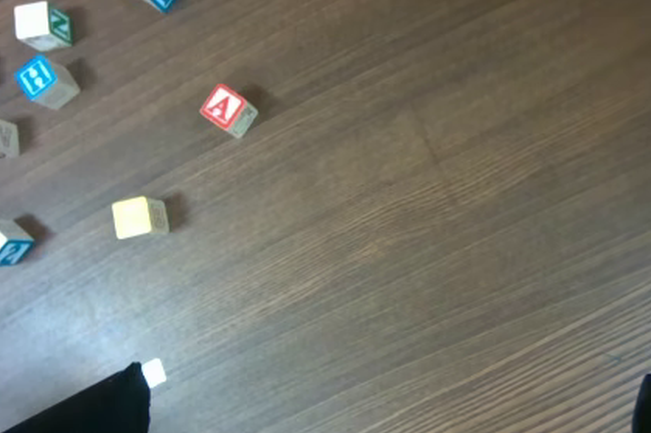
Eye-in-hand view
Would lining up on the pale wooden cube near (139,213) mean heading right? No
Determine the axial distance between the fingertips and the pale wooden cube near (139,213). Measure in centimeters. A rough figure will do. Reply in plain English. In the pointing direction, the distance still to close between the jaws and the pale wooden cube near (139,213) is 30 cm.
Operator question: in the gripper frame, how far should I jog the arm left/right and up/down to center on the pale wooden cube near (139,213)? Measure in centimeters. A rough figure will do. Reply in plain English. The in-plane displacement from the gripper axis to the pale wooden cube near (139,213) amounts to 21 cm left and 10 cm down.
